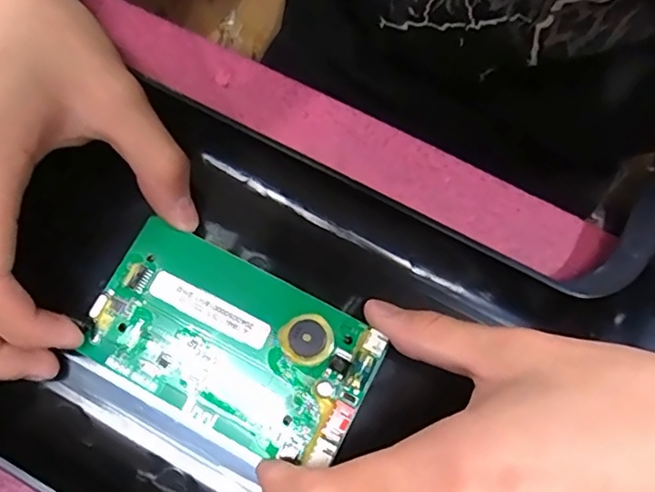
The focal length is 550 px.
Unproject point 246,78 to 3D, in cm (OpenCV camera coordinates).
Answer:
(-3.7, -7.6, 24.9)

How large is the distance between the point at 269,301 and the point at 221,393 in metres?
0.039

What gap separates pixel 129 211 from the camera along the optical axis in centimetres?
25.5

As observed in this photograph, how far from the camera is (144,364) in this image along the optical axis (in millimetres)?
206

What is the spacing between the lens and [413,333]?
0.196 meters

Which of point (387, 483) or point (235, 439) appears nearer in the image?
point (387, 483)

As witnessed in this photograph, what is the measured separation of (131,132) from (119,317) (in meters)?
0.070

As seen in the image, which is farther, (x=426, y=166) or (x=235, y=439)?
(x=426, y=166)

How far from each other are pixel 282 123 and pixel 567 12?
16.2 centimetres

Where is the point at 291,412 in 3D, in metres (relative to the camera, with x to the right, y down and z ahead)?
(-0.013, 0.061, 0.202)

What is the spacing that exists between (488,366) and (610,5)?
20.1 centimetres

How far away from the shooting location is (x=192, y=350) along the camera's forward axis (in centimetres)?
20.7

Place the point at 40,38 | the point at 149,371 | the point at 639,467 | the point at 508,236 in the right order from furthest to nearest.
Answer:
the point at 508,236 > the point at 149,371 > the point at 40,38 > the point at 639,467

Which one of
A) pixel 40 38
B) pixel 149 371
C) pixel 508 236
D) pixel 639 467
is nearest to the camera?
pixel 639 467

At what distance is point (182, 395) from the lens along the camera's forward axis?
20.4 cm

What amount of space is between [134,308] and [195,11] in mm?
695

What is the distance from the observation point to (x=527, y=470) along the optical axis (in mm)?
139

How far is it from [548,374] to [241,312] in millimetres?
109

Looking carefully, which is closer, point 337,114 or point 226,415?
point 226,415

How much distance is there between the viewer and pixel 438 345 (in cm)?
18.9

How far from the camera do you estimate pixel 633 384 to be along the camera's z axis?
0.152 meters

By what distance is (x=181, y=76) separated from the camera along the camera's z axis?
0.815ft

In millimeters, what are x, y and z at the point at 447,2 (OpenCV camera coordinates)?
(67, -136, 312)
